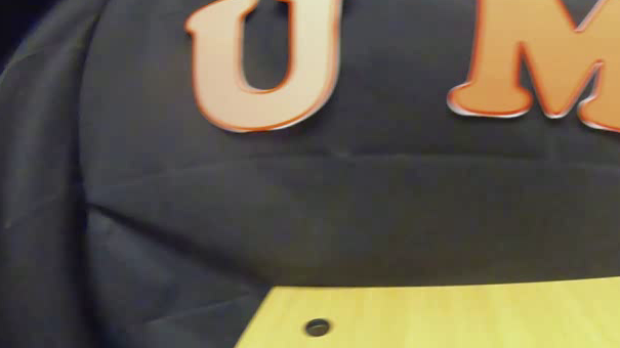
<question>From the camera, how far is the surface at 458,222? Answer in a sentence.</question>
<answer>The distance between the camera and the surface at 458,222 comes out to 53.9 centimeters.</answer>
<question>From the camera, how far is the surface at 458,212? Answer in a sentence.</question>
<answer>The distance between the camera and the surface at 458,212 comes out to 53.1 centimeters.</answer>
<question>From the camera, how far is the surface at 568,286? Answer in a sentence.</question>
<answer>The distance between the camera and the surface at 568,286 comes out to 52.1 centimeters.</answer>
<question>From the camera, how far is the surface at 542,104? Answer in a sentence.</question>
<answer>The distance between the camera and the surface at 542,104 comes out to 41.6 centimeters.</answer>
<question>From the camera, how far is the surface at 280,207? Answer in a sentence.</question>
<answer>The distance between the camera and the surface at 280,207 comes out to 62.4 centimeters.</answer>
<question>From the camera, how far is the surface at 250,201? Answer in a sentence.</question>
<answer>The distance between the camera and the surface at 250,201 comes out to 63.5 centimeters.</answer>
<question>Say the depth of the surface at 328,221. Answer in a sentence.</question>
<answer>The z-distance from the camera to the surface at 328,221 is 61.1 centimeters.</answer>
